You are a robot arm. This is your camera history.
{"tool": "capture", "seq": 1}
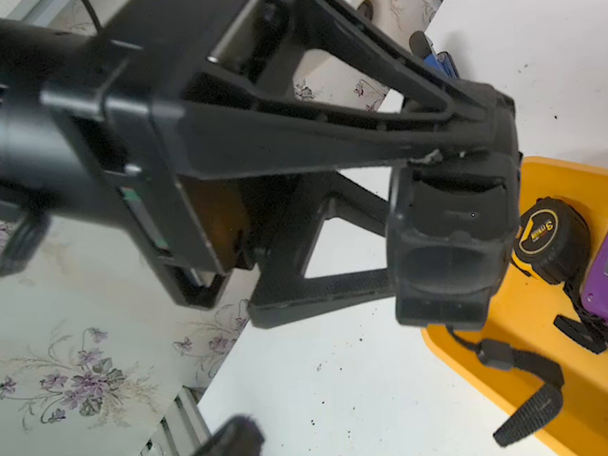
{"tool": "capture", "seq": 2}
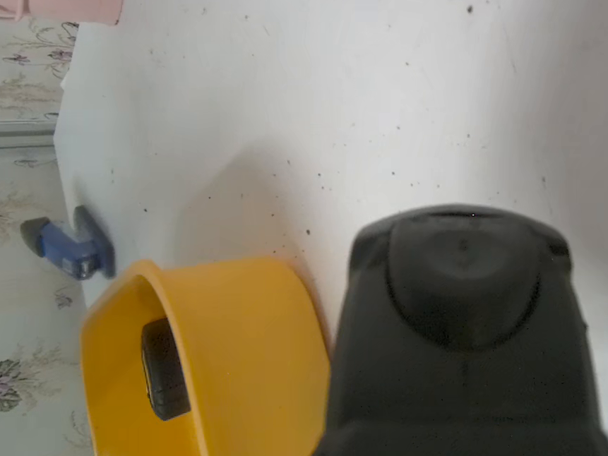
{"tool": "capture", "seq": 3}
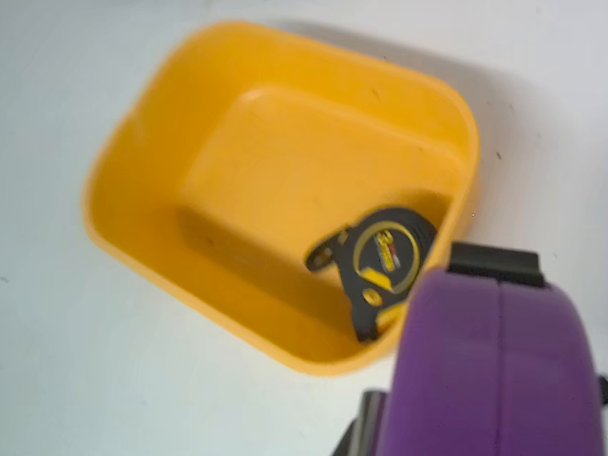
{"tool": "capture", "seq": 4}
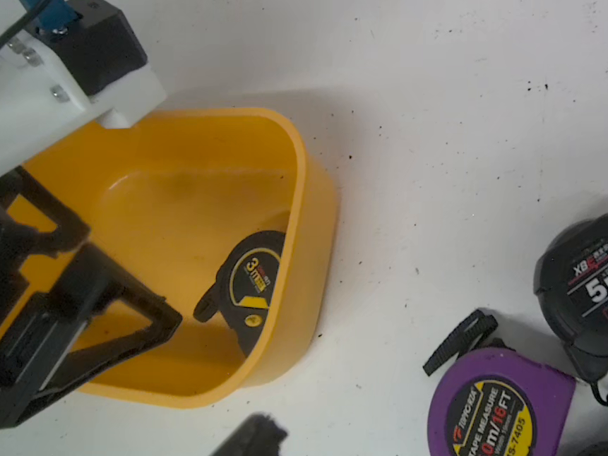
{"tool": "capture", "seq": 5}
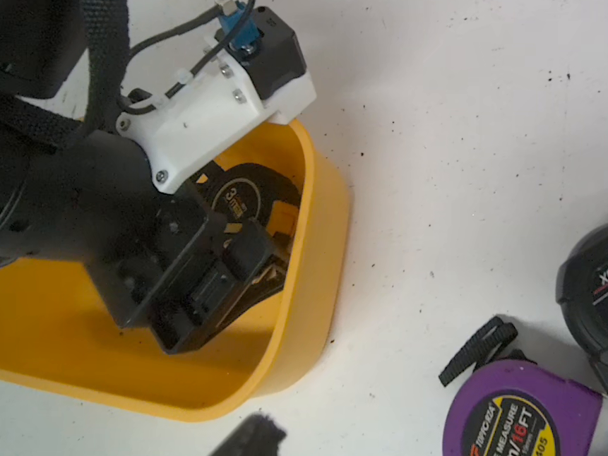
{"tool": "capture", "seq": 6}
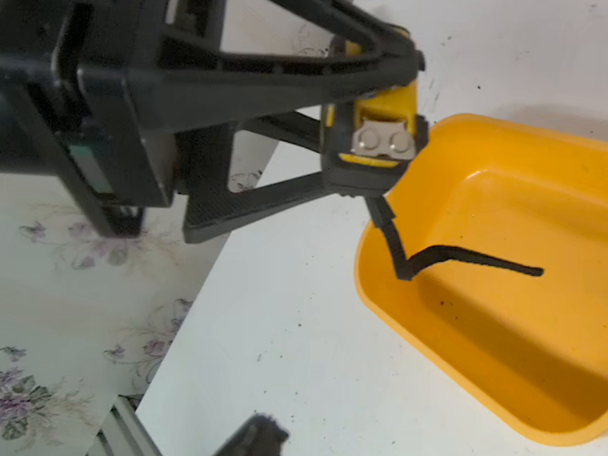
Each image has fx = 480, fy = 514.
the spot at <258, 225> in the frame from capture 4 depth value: 37 centimeters.
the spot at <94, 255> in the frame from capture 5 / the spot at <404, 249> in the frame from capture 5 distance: 16 centimeters.
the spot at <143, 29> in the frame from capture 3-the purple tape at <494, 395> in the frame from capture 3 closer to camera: The purple tape at <494, 395> in the frame from capture 3.
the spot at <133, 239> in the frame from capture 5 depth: 26 centimeters.
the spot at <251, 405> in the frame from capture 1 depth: 61 centimeters.
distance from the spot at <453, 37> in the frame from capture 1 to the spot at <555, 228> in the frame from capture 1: 43 centimeters.
